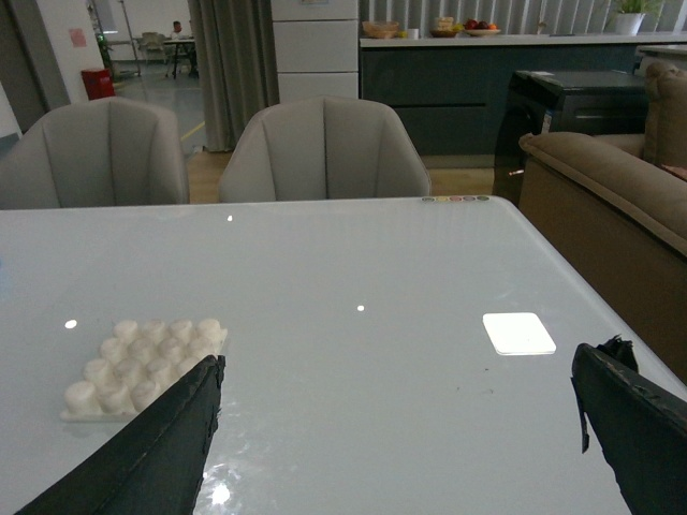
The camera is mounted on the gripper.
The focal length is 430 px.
**Is the spot at pixel 618,153 or the spot at pixel 122,328 the nearer one?**
The spot at pixel 122,328, I think.

**The spot at pixel 357,314 nearer to the lens than the spot at pixel 248,142?**
yes

**Which is closer to the camera if you compare the spot at pixel 87,329 and the spot at pixel 488,275?**
The spot at pixel 87,329 is closest.

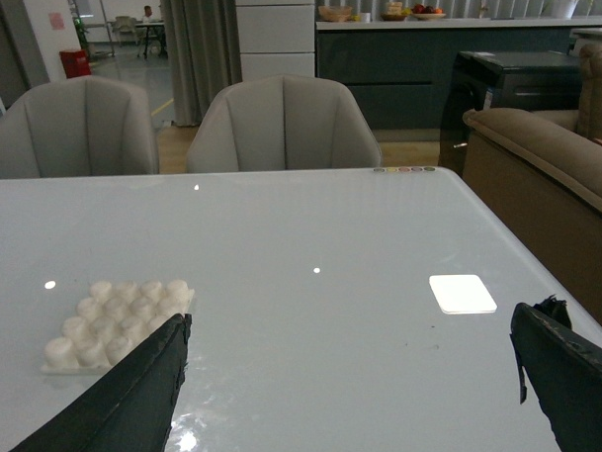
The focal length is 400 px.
**Is the spot at pixel 458,401 or the spot at pixel 458,195 the nearer one?**
The spot at pixel 458,401, I think.

**The spot at pixel 8,306 nearer to the lens than the spot at pixel 332,386?**
no

**Which is closer to the camera if you compare the spot at pixel 530,177 and the spot at pixel 86,378?**
The spot at pixel 86,378 is closest.

